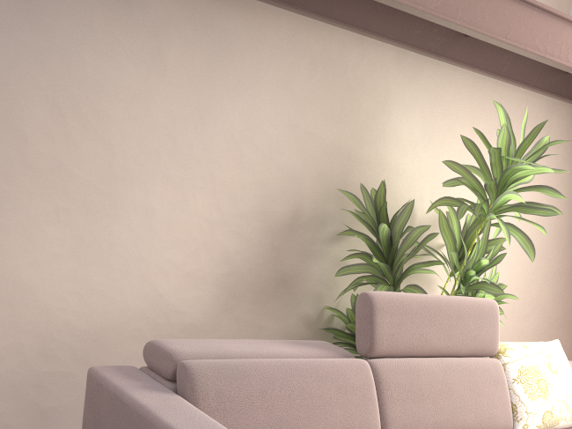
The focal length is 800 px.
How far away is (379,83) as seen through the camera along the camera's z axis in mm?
4152

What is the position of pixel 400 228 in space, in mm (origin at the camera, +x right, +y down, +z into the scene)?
(556, 68, 3907)

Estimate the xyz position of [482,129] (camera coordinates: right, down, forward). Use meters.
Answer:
(1.11, -0.47, 4.59)

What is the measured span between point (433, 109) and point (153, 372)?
7.44 feet

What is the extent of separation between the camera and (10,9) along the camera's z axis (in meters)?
3.20

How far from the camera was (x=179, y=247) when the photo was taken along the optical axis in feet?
12.0

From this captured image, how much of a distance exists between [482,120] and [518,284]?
1083 millimetres

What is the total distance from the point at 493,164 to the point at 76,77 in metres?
1.85

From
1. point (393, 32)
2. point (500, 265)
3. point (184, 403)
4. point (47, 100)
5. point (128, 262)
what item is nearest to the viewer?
point (184, 403)

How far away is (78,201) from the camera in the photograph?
3400 mm

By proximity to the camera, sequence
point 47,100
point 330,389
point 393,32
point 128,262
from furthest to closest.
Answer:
point 393,32 > point 128,262 > point 47,100 > point 330,389

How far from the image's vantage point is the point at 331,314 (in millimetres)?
4176

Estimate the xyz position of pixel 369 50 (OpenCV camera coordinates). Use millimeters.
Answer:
(411, -773, 4091)

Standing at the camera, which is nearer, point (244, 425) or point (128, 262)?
point (244, 425)

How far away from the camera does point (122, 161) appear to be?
348cm

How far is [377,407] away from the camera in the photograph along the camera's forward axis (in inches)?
117

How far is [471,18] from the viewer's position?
347cm

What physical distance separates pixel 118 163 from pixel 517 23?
1803mm

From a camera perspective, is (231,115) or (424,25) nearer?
(231,115)

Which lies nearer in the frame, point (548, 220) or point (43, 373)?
point (43, 373)

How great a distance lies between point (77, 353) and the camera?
136 inches

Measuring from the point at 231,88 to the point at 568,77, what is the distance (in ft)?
7.46

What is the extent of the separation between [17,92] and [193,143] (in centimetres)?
73
